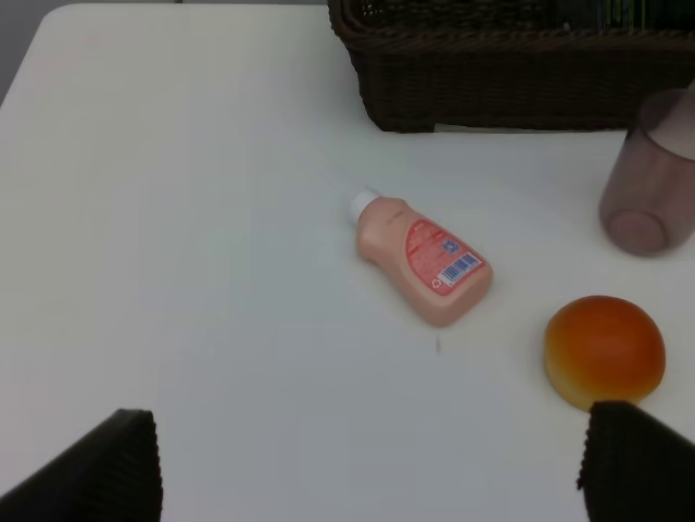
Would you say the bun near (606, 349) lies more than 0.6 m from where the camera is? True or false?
false
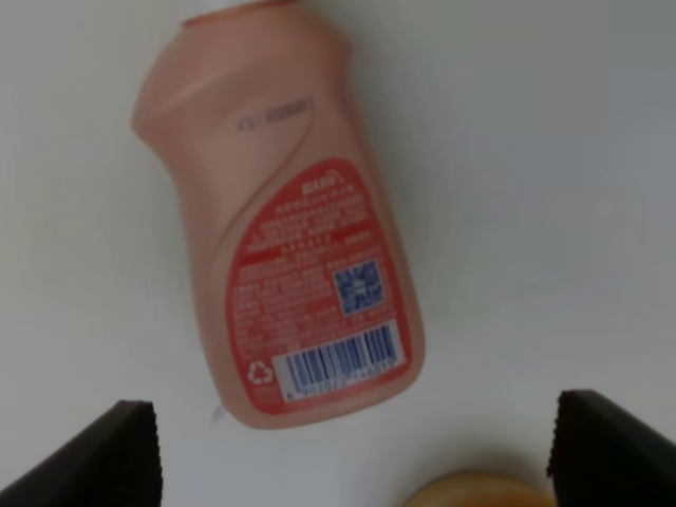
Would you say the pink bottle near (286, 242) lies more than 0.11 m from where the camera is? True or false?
true
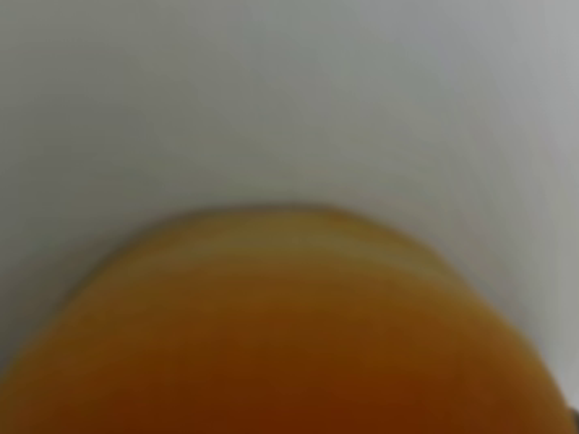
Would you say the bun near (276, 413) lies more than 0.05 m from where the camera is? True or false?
true
